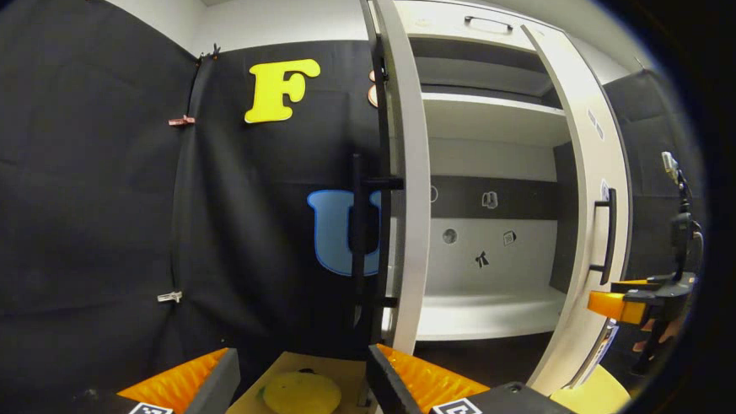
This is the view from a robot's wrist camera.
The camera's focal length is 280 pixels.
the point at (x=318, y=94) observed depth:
94 cm.
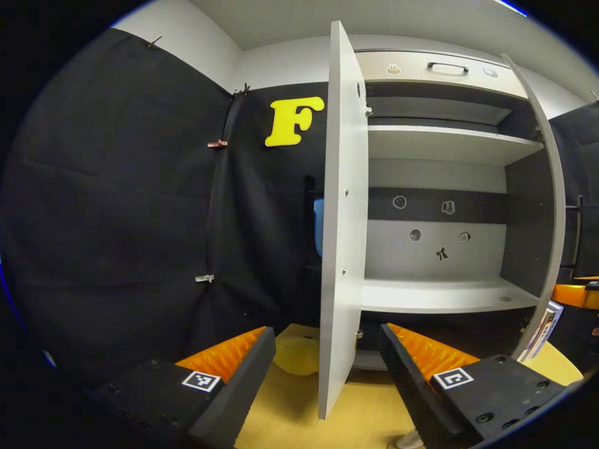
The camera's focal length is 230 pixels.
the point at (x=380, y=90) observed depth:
45 cm.
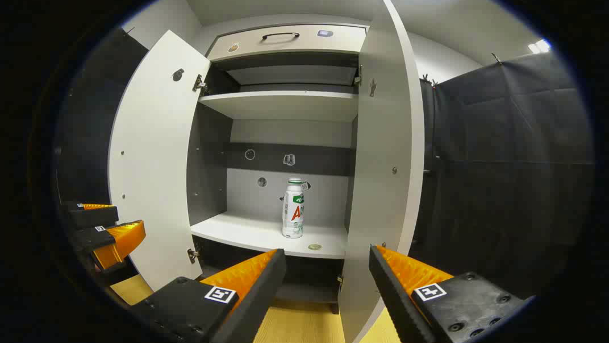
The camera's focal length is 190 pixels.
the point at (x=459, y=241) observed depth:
62 cm.
